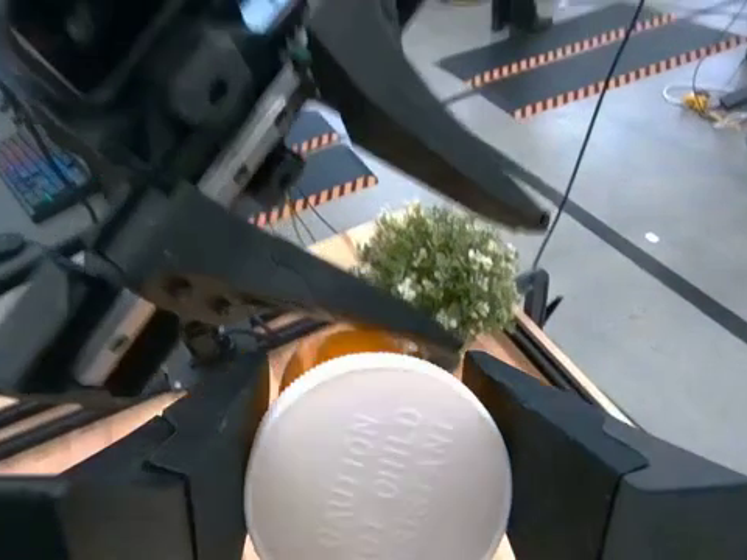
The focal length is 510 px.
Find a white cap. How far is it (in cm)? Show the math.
Position in the image: (378, 476)
Edges: (251, 456), (506, 456)
Apparent span = 506 - 251 = 255 px
Actual span ≈ 4.2 cm
Distance = focal length · actual span / apparent span = 510 · 4.2 / 255 = 8.4 cm
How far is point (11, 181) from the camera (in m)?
1.056
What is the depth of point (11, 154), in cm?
114.9
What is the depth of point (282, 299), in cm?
12.5
